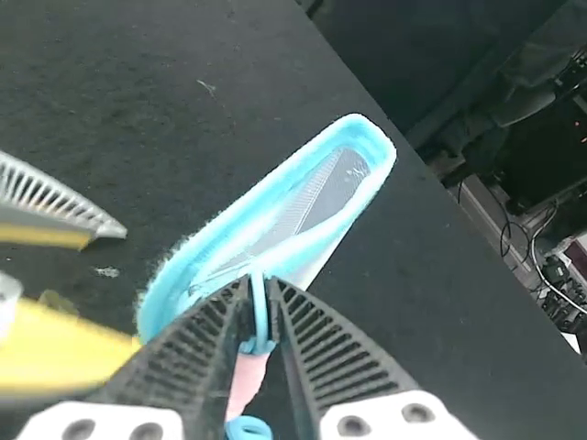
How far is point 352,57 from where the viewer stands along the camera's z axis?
77.9 cm

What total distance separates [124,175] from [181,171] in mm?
47

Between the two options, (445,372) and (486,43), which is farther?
(486,43)

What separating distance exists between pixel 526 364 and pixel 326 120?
31.6 cm

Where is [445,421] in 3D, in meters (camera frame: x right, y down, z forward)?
(0.029, 0.039, 0.078)

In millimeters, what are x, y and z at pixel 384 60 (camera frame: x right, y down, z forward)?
(175, -279, 755)

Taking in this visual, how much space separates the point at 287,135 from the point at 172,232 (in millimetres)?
159

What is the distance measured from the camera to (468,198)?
4.863 feet

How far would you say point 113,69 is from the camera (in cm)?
38.8

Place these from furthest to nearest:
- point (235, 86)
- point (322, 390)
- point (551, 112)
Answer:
point (551, 112) > point (235, 86) > point (322, 390)

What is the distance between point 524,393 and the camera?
390 mm

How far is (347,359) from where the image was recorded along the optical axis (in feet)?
0.301

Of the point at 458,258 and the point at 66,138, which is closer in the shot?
the point at 66,138

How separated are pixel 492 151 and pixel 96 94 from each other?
977mm

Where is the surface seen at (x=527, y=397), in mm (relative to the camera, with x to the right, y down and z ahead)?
(224, 172, 390)

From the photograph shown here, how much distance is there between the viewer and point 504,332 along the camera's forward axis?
16.28 inches

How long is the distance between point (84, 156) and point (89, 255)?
8.7cm

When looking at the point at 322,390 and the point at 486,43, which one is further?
the point at 486,43

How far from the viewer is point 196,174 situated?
37.1cm

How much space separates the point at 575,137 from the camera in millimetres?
1357

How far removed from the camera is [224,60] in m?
0.439

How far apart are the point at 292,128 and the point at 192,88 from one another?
107mm

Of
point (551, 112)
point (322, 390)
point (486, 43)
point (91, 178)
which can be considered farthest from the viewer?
point (551, 112)
